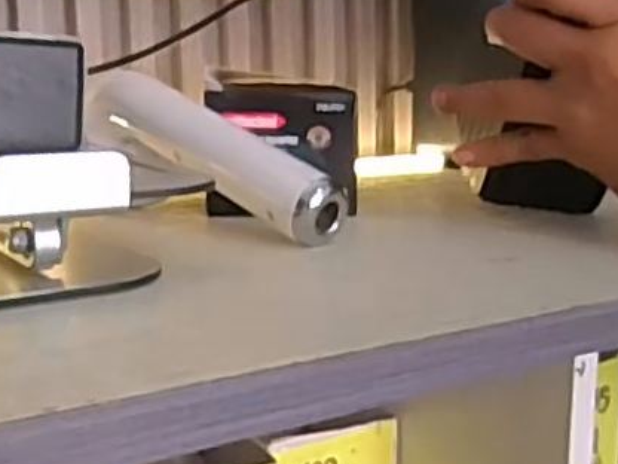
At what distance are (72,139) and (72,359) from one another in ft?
0.356

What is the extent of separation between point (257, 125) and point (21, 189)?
209mm

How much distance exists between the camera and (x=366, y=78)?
783 mm

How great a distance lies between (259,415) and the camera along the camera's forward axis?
0.256 metres

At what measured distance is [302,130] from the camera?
1.653 feet

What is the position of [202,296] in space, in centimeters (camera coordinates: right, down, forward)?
(-3.8, 2.3, 33.7)

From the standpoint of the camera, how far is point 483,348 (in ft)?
0.977

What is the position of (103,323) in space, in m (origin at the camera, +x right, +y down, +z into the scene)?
(-0.067, 0.030, 0.304)

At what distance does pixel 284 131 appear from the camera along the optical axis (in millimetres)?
504

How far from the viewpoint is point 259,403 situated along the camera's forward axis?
25.5 cm

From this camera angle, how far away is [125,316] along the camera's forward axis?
0.313 m

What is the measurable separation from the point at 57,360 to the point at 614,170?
268 mm

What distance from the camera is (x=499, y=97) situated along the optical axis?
46.3 cm

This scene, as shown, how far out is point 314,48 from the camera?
2.468ft

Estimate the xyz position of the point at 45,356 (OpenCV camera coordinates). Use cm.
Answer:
(-7.7, 3.6, 27.1)

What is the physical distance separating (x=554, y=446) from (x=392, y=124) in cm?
39.4
